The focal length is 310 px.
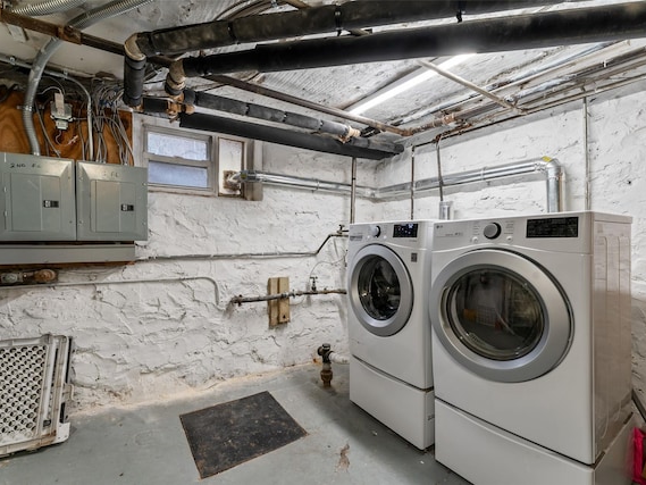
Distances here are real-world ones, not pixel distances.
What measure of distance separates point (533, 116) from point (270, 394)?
9.16 ft

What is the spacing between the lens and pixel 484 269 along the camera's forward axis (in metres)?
1.42

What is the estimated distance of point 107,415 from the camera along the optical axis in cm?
205

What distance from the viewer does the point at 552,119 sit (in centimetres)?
206

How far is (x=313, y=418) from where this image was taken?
6.77ft

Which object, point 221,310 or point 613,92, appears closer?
point 613,92

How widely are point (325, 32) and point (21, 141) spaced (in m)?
2.02

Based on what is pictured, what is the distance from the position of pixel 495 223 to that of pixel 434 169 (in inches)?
60.8

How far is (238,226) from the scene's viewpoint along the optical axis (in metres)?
2.60

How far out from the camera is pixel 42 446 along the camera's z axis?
67.7 inches

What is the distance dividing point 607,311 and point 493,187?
51.7 inches

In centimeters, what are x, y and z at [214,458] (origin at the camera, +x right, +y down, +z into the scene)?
(-60, 118, 168)

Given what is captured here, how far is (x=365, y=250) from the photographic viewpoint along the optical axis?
2.06 metres

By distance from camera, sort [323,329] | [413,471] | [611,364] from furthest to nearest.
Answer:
[323,329], [413,471], [611,364]

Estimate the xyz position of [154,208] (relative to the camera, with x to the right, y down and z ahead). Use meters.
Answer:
(-1.25, -0.25, 2.28)

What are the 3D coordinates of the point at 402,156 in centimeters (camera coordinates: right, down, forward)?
(80, -87, 307)

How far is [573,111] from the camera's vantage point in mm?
1960

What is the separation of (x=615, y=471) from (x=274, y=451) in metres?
1.63

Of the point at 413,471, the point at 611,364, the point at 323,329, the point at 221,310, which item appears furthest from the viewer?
the point at 323,329

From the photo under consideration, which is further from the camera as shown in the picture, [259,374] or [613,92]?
[259,374]

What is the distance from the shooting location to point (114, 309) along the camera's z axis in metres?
2.15

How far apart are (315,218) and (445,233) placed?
1572 millimetres

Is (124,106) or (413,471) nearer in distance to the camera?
(413,471)
